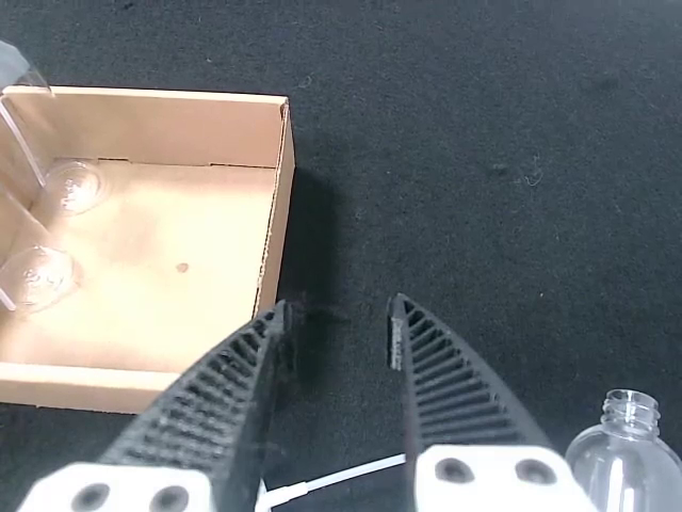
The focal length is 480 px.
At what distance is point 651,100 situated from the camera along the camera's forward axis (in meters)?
0.308

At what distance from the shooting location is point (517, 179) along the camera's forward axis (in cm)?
28.0

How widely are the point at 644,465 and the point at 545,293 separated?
0.092m

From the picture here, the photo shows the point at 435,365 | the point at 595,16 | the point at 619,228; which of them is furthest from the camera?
the point at 595,16

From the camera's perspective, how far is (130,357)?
23.3 cm

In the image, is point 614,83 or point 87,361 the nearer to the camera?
point 87,361

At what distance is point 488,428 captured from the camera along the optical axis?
3.64 inches

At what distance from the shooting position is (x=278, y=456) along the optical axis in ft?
0.690

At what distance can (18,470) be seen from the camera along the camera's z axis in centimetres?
20.9

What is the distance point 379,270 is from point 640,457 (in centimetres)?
13.4

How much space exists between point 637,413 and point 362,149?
0.193 meters

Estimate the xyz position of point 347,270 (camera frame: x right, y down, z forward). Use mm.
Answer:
(6, 11, 254)

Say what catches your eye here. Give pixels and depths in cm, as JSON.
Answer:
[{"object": "cardboard box", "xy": [161, 224], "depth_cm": 26.9}]

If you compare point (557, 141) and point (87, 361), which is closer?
point (87, 361)

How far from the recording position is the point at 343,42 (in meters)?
0.346

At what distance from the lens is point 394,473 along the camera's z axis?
0.206m

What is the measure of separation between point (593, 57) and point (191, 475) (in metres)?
0.362

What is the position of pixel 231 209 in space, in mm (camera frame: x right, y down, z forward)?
(-59, -23, 273)
